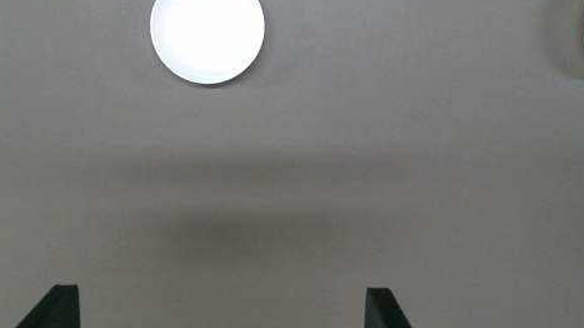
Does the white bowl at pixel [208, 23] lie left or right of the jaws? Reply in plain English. Relative to the end effector, the white bowl at pixel [208, 23] falls on the left.
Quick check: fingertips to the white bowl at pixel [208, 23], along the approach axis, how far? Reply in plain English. Projected onto the approach axis, the distance from the fingertips to the white bowl at pixel [208, 23] comes to 15.6 inches.
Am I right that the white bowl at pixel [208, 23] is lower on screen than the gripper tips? No.
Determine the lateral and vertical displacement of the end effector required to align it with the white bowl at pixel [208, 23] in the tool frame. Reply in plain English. The alignment correction needed for the white bowl at pixel [208, 23] in the end effector's frame is 1.7 inches left and 5.1 inches up.
